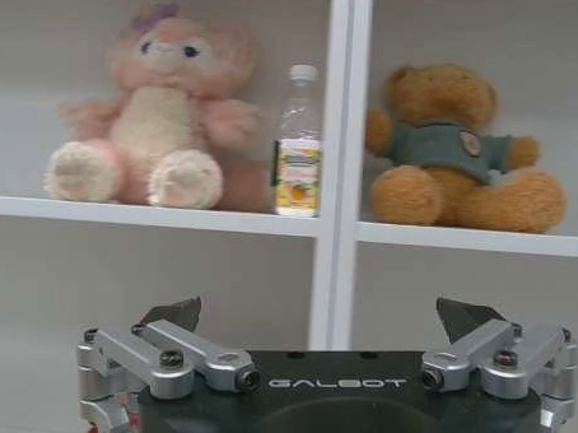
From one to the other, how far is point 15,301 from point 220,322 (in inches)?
12.24

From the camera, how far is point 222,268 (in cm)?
72.3

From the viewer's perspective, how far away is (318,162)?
1.661ft

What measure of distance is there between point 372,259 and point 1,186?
22.12 inches

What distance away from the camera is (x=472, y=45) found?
0.688 m

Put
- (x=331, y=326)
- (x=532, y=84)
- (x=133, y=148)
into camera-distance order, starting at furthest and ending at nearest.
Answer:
(x=532, y=84)
(x=133, y=148)
(x=331, y=326)

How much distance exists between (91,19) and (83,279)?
387 mm

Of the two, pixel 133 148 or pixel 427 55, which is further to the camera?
pixel 427 55

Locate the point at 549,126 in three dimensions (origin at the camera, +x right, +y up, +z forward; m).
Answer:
(0.363, 0.125, 0.682)

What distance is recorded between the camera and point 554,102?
0.681 meters

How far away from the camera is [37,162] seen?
74.5 centimetres

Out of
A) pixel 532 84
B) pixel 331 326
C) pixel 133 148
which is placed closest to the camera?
pixel 331 326

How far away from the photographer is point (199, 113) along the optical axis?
2.020ft

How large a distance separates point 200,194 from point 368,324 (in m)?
0.329

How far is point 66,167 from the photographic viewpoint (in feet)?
1.672

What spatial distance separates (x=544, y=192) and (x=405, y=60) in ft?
0.981

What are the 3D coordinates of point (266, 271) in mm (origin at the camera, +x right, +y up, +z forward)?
(-32, -79, 718)

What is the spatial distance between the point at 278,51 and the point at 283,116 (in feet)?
0.575

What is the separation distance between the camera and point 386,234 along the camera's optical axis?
473mm

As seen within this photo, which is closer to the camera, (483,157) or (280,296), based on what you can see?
(483,157)

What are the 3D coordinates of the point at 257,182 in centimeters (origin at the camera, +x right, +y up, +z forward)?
(-4.0, 4.4, 64.4)

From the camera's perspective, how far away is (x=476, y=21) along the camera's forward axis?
688 millimetres
